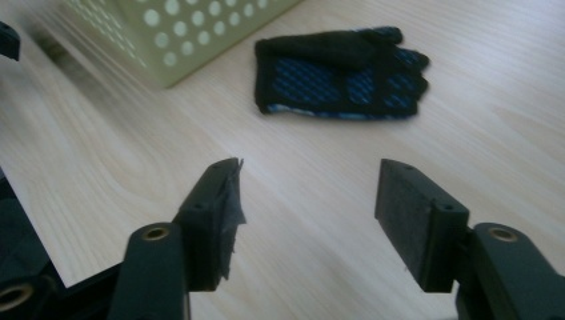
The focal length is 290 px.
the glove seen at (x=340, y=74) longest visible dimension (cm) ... 12
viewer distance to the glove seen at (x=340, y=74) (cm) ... 20
